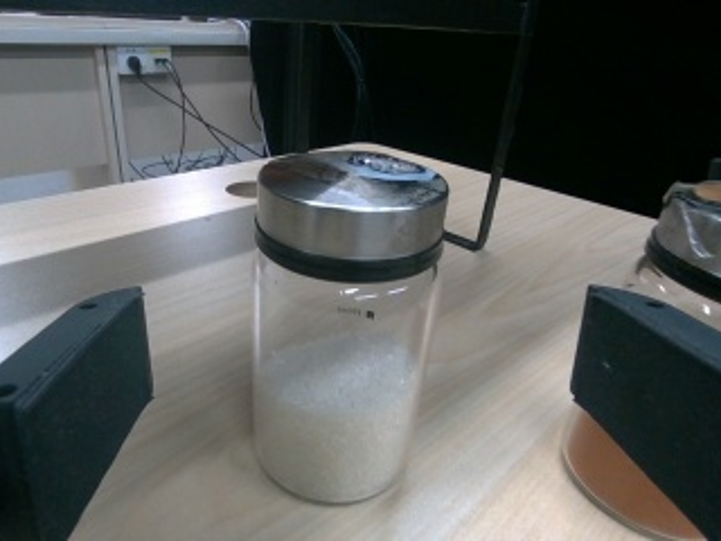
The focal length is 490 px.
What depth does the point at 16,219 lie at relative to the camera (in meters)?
0.449

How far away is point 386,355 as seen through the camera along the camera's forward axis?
180 mm

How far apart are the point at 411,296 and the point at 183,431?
0.138 m

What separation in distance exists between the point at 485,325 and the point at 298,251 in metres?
0.219

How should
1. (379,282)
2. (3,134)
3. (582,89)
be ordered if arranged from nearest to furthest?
(379,282), (582,89), (3,134)

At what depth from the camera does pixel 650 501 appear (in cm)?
20.3

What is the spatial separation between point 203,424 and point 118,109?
145.7 centimetres

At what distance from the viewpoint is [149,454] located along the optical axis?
0.218 meters

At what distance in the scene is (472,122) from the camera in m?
1.116

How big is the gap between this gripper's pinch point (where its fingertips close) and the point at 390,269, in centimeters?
5.2

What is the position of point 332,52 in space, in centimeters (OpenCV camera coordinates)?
(-8.1, -60.7, 136.3)

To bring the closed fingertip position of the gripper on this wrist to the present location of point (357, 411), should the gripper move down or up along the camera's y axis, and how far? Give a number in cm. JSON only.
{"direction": "down", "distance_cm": 4.6}

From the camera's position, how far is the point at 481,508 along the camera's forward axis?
0.213m

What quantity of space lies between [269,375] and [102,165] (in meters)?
1.494

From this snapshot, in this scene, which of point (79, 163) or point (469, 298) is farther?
point (79, 163)

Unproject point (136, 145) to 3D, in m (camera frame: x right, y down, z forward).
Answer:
(-0.718, -0.400, 1.509)

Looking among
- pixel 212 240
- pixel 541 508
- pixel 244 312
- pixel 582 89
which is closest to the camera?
pixel 541 508

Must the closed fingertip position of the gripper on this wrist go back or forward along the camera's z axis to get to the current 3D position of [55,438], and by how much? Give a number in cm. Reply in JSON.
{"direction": "back", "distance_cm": 5.2}

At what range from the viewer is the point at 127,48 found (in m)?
1.386

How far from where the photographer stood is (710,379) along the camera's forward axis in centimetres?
7.4

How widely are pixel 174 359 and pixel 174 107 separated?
4.960 feet

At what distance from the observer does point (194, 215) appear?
497 millimetres

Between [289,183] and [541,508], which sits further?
[541,508]

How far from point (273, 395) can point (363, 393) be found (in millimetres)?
36

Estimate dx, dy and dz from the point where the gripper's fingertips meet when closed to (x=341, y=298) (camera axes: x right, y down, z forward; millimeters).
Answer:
(-7, 2, 52)

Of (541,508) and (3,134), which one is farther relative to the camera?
(3,134)

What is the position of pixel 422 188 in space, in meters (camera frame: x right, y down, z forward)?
(0.022, -0.029, 0.177)
